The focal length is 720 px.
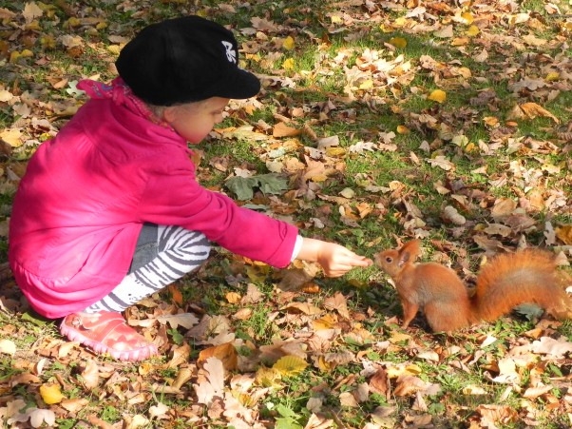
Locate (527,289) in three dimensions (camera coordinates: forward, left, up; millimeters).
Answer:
(2893, -974, -302)

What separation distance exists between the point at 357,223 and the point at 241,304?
91 centimetres

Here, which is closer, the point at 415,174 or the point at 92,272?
the point at 92,272

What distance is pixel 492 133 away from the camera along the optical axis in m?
4.69

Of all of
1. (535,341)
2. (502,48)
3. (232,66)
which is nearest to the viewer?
(232,66)

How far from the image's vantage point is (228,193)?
414cm

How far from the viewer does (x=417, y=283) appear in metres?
3.05

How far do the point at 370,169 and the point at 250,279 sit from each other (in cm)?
128

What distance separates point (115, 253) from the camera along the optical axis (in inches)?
111

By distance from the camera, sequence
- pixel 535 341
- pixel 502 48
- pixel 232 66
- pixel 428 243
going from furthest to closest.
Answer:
pixel 502 48, pixel 428 243, pixel 535 341, pixel 232 66

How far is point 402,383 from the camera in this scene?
2840 millimetres

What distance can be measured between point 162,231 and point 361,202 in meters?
1.52

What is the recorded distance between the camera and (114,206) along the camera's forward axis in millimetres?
2701

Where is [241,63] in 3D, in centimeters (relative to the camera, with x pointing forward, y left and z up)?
(568, 35, 119)

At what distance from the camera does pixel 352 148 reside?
4.58 meters

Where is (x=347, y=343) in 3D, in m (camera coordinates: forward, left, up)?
(3.10, -0.26, -0.56)

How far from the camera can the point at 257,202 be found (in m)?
4.07

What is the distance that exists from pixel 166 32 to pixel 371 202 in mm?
1959

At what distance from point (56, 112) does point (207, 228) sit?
238cm

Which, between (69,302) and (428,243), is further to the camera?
(428,243)

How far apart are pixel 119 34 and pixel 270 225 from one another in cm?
365

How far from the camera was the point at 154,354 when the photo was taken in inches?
118
